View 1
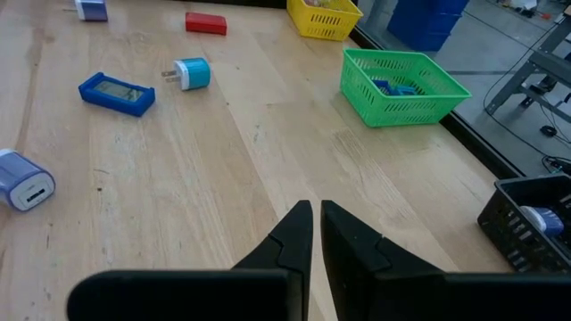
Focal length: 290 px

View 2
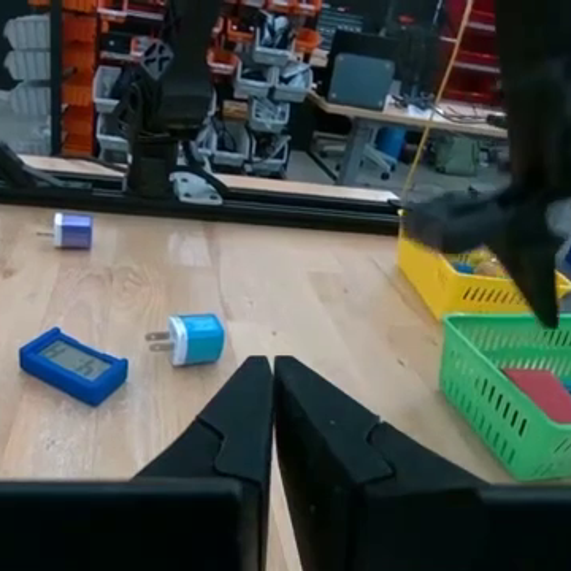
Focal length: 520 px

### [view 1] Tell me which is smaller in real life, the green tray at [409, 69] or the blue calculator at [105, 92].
the blue calculator

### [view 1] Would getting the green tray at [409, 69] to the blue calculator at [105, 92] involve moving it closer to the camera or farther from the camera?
closer

